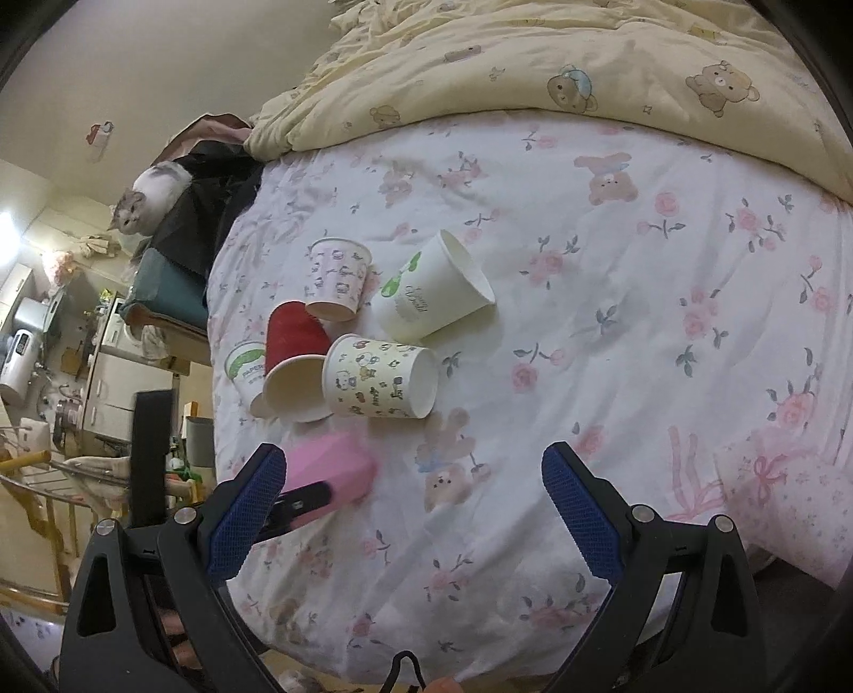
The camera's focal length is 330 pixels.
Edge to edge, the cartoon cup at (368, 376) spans 5.7 cm.
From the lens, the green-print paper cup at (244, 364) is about 36.0 cm away.
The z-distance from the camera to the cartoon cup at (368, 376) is 23.2 cm.
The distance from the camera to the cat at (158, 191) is 62.7 cm.
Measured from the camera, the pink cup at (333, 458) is 25.3 cm away.
